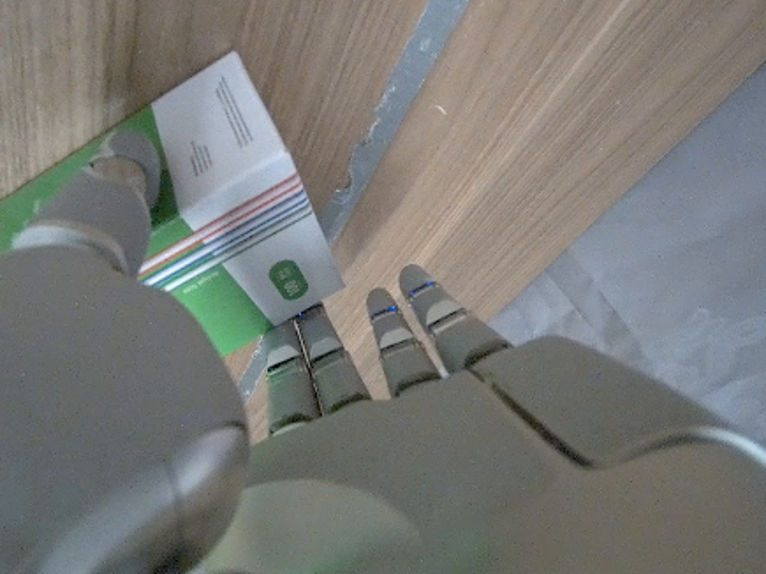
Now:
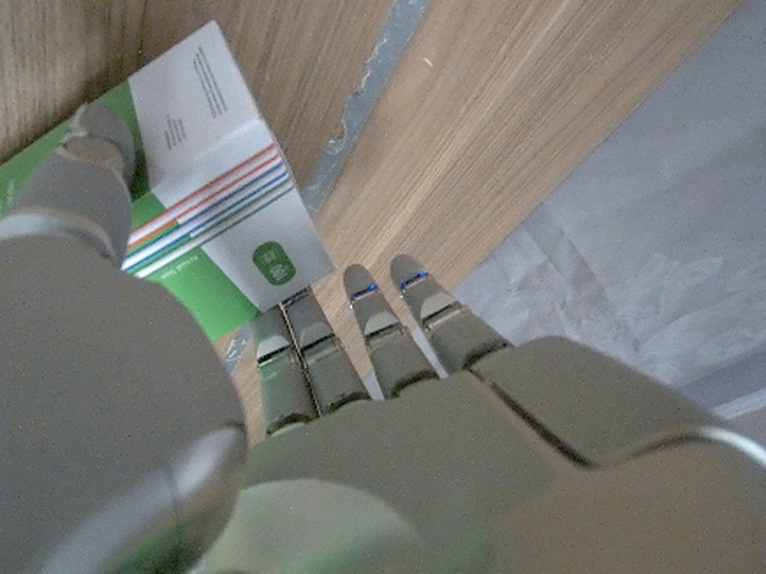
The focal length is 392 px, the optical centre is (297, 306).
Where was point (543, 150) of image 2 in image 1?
[567, 196]
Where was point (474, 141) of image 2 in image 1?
[493, 188]
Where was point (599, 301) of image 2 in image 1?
[635, 358]
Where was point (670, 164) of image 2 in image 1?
[710, 212]
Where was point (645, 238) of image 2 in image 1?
[686, 291]
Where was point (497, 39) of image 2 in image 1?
[516, 85]
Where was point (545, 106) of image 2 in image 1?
[569, 152]
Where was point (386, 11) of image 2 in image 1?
[394, 59]
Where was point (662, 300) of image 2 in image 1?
[710, 360]
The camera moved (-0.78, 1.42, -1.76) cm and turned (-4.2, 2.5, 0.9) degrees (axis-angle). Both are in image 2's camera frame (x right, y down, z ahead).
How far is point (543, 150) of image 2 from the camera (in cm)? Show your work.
Match in image 1: (567, 196)
Lens distortion: small, but non-square pixels can throw off triangulation
Estimated depth ≈ 31.6 cm
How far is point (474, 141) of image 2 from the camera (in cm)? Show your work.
Match in image 1: (493, 188)
Lens distortion: small, but non-square pixels can throw off triangulation
Estimated depth ≈ 27.3 cm
